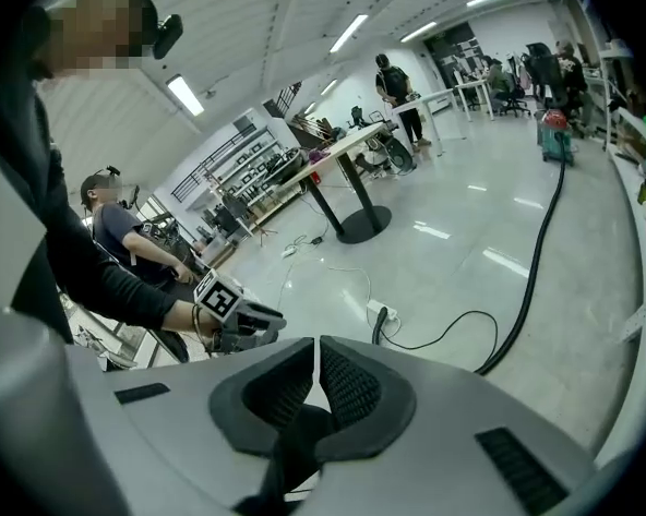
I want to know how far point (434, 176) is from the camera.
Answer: roughly 151.6 cm
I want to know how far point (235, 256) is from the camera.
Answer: roughly 347.9 cm
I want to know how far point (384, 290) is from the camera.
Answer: roughly 98.6 cm
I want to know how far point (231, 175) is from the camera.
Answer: roughly 333.8 cm
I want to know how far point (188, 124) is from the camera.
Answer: roughly 214.9 cm
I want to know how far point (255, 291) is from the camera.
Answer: roughly 185.9 cm
